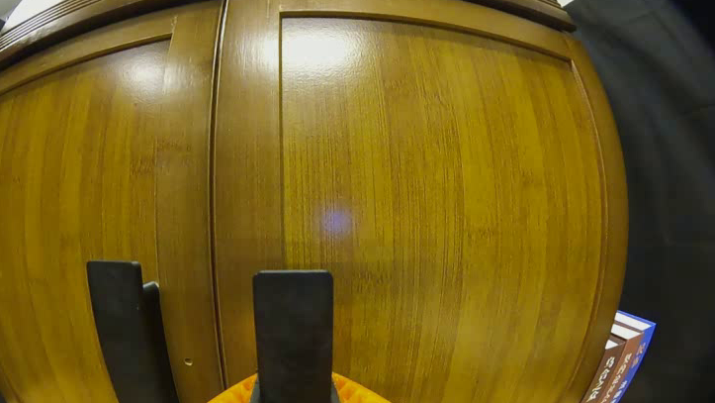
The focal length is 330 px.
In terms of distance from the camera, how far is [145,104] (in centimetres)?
15.0

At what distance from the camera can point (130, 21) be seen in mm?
151

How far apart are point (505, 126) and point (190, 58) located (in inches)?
7.63

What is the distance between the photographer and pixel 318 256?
15.7 cm

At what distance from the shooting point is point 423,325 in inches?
6.46

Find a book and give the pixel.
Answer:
(599,384)

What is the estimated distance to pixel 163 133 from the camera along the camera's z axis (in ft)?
0.485

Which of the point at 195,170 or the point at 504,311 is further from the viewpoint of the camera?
the point at 504,311

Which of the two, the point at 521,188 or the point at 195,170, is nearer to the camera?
the point at 195,170

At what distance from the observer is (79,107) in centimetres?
14.1

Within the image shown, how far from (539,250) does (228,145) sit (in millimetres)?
192

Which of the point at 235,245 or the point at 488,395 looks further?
the point at 488,395

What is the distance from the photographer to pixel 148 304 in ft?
0.405

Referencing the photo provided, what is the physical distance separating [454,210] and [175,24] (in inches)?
8.62

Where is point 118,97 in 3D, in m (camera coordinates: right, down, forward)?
(-0.143, -0.081, 0.147)

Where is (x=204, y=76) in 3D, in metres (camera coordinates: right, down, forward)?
(-0.083, -0.084, 0.154)

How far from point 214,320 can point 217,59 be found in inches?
6.70

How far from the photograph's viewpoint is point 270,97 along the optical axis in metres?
0.156
